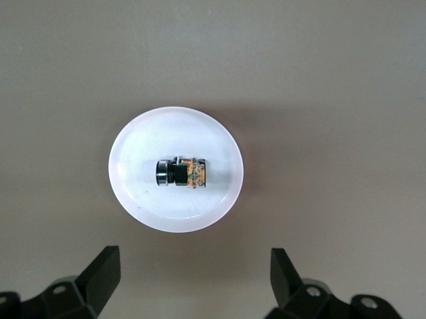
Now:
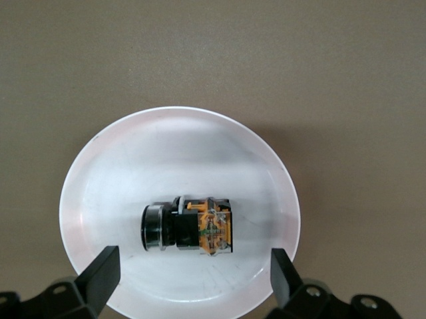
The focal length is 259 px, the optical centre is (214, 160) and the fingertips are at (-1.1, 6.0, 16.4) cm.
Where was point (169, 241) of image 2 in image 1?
[171, 180]
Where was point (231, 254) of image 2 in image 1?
[205, 188]
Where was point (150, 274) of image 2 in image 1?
[158, 202]
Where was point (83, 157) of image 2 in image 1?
[123, 133]
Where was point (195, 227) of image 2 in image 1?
[185, 173]
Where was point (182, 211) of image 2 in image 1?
[178, 163]
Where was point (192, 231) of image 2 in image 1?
[183, 175]
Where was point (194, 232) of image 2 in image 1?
[184, 175]
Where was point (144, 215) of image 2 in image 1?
[157, 166]
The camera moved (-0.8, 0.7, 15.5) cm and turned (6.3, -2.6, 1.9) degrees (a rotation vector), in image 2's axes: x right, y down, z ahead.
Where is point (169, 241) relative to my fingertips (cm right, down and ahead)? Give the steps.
Same point in image 1: (171, 180)
Lens distortion: small
With the camera's turn undone = (171, 180) rotated by (-6.3, 2.6, -1.9) degrees = (184, 210)
Parallax in y = 210 - 241 = -31 px
Pixels from centre = 210 - 160 = 50 px
Depth = (focal length · move down - pixels from centre · move ahead) / parallax = (259 · 0.7 - 50 · 15.5) / (-31) = (181.3 - 775) / (-31) = -593.7 / (-31) = 19.2 cm
Right of the camera = (x - centre x) · depth / focal length = (169 - 214) · 19.2 / 259 = -3.3 cm
Down from the camera = (y - centre y) · depth / focal length = (241 - 160) · 19.2 / 259 = 6.0 cm
Offset = (right, down, depth) - fingertips = (-3.3, 6.0, 19.2) - (-1.1, 6.0, 16.4) = (-2.2, 0.0, 2.8) cm
Between the fingers? no
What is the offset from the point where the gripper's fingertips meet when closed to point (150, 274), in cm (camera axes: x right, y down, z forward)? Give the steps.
Same point in image 1: (158, 202)
Lens distortion: small
With the camera's turn undone = (158, 202) rotated by (-6.3, 2.6, -1.9) degrees = (171, 233)
Parallax in y = 233 - 274 = -41 px
Pixels from centre = 233 - 160 = 73 px
Depth = (focal length · move down - pixels from centre · move ahead) / parallax = (259 · 0.7 - 73 · 15.5) / (-41) = (181.3 - 1131.5) / (-41) = -950.2 / (-41) = 23.2 cm
Right of the camera ≈ -5.8 cm
Down from the camera ≈ 10.3 cm
Offset = (right, down, depth) - fingertips = (-5.8, 10.3, 23.2) - (-1.1, 6.0, 16.4) = (-4.7, 4.3, 6.8) cm
Between the fingers? no
